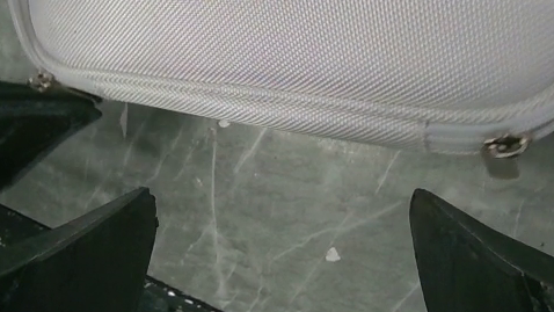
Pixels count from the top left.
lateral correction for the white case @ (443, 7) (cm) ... 5 right
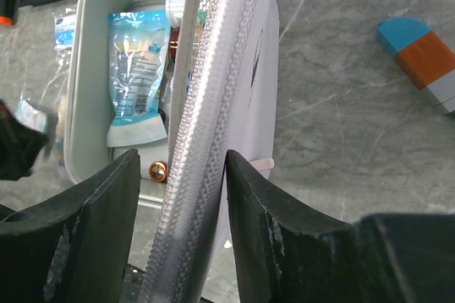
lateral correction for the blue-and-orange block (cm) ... 20 right
